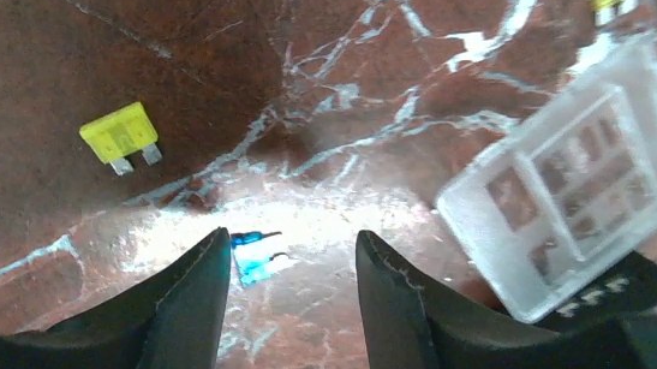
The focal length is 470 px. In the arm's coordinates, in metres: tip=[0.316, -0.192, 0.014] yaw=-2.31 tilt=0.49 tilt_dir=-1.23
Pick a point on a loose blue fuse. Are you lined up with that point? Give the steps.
Loose blue fuse: pixel (257, 256)
Going straight down, the gripper lands at: (265, 211)
Error right in the image ≈ -0.004 m
Error up in the image ≈ -0.018 m
Image right, in the arm's axes = (cos(yaw), sin(yaw)) = (cos(-2.31), sin(-2.31)) = (-0.674, -0.739)
Image up, in the arm's axes = (-sin(yaw), cos(yaw)) = (0.739, -0.674)
Move = error right × image right + error up × image up = -0.004 × (-0.674, -0.739) + (-0.018) × (0.739, -0.674) = (-0.011, 0.015) m
Target = tip + move = (0.316, -0.192) + (-0.011, 0.015) = (0.305, -0.177) m
Distance to move = √((-0.011)² + 0.015²) = 0.019 m
Lined up (within 0.02 m)? 0.019 < 0.02, so yes
